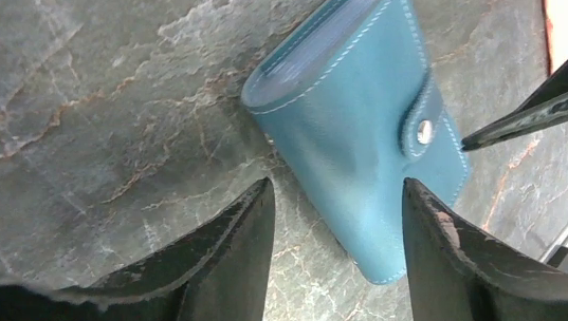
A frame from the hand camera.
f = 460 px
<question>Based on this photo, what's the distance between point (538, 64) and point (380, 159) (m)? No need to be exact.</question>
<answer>0.23 metres.</answer>
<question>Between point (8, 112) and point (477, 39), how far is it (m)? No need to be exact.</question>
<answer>0.23 metres.</answer>
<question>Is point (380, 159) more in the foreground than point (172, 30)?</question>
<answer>No.</answer>
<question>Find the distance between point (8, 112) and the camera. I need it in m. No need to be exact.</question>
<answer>0.11 metres.</answer>
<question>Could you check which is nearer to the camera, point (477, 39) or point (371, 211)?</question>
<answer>Point (371, 211).</answer>
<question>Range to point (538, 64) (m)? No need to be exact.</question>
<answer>0.32 metres.</answer>
